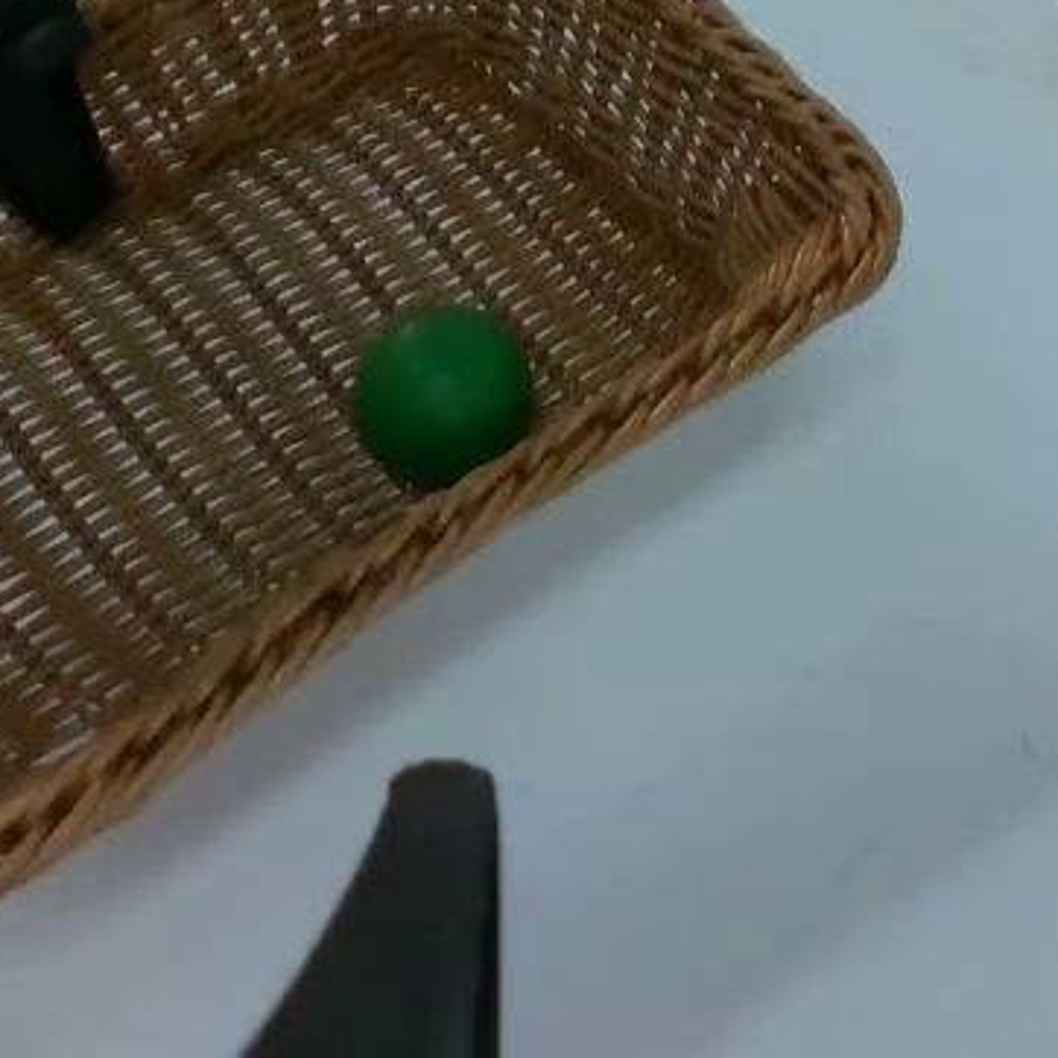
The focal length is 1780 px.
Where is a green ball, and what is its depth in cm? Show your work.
Location: (442, 384)
Edge pixels: (361, 441), (519, 346)
Span in pixels = √((519 - 361)² + (441 - 346)²) = 184 px
Actual span ≈ 5.4 cm
Distance = focal length × actual span / span in pixels = 1780 × 5.4 / 184 = 52.2 cm
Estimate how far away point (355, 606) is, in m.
0.400
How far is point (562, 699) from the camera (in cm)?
53.6
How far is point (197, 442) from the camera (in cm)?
53.7
